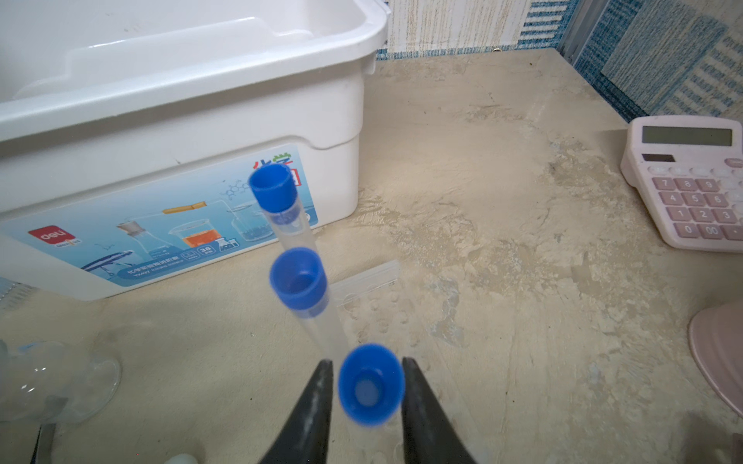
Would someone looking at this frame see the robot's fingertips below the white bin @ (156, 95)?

yes

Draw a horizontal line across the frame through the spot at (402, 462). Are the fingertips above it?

yes

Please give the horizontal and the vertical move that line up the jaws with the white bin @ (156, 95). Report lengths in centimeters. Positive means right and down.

-10, -8

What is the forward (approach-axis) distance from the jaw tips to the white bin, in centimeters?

7

